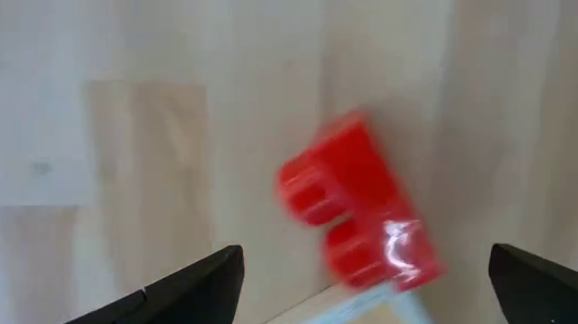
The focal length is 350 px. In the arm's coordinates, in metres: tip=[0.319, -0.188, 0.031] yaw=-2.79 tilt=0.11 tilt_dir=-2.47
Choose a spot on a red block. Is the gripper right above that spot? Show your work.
Red block: pixel (356, 220)
Going straight down, the gripper lands at: (361, 237)
Error right in the image ≈ -0.002 m
Error up in the image ≈ 0.006 m
Image right, in the arm's axes = (cos(yaw), sin(yaw)) = (cos(-2.79), sin(-2.79)) = (-0.939, -0.344)
Image up, in the arm's axes = (-sin(yaw), cos(yaw)) = (0.344, -0.939)
Move = error right × image right + error up × image up = -0.002 × (-0.939, -0.344) + 0.006 × (0.344, -0.939) = (0.004, -0.005) m
Goal = tip + move = (0.319, -0.188) + (0.004, -0.005) = (0.323, -0.193) m
Length of the move = √(0.004² + (-0.005)²) = 0.006 m
Lined up (within 0.02 m)? 0.006 < 0.02, so yes
